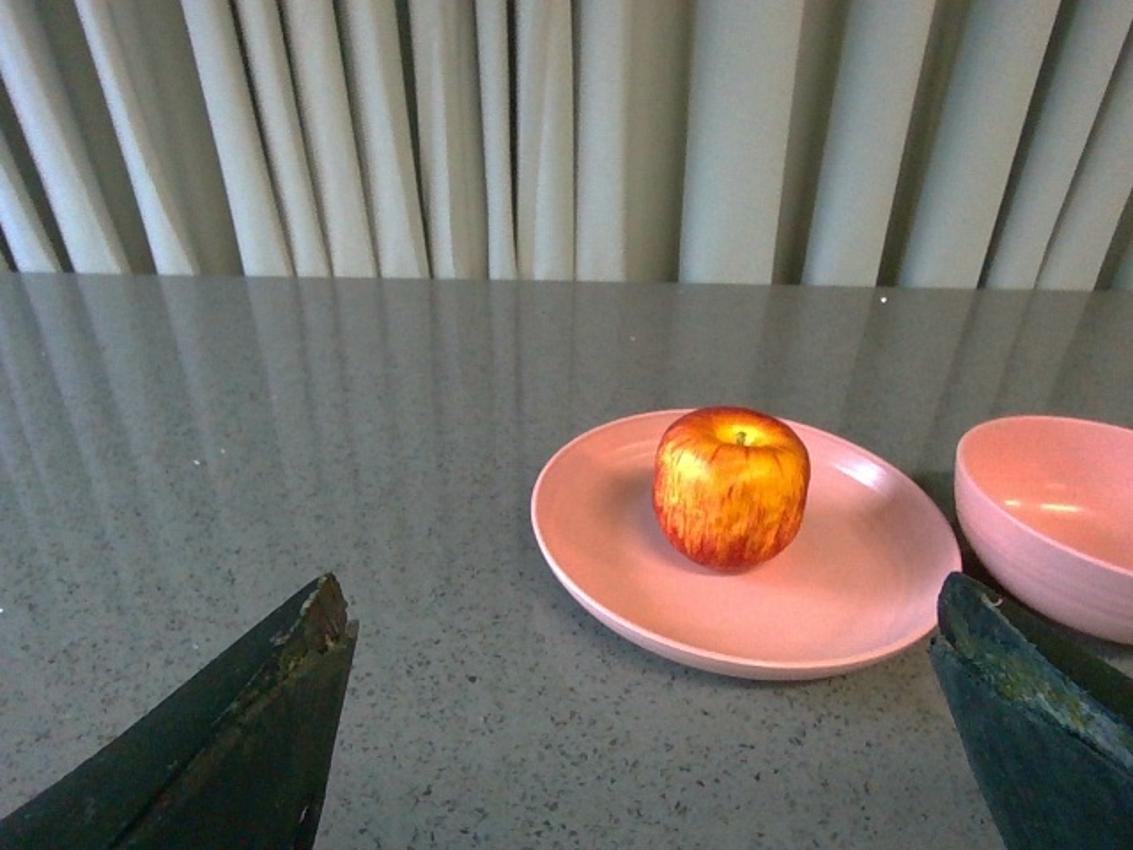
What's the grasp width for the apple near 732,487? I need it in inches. Close to 2.6 inches.
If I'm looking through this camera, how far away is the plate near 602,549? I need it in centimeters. About 33.6 centimeters from the camera.
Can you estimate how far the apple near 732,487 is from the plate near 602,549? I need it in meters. Around 0.074 meters.
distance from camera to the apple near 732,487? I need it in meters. It's about 0.294 meters away.
